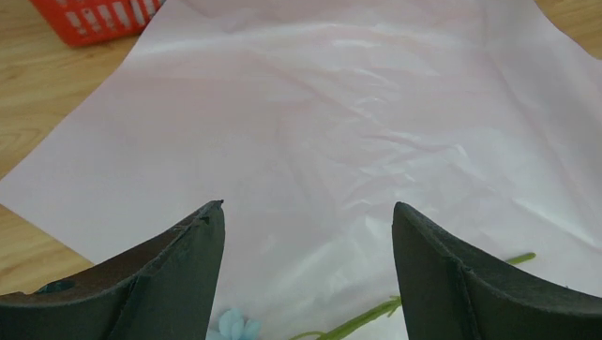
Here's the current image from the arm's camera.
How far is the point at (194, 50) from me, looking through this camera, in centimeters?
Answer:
That's 44.4 centimeters.
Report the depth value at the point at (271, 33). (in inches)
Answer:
Somewhere near 18.0 inches.
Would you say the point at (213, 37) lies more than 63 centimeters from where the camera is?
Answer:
No.
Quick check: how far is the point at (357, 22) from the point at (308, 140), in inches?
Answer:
It comes to 6.5 inches.
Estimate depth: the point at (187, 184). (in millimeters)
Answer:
Looks like 387 millimeters.
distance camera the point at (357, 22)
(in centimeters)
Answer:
47.4 centimeters from the camera.
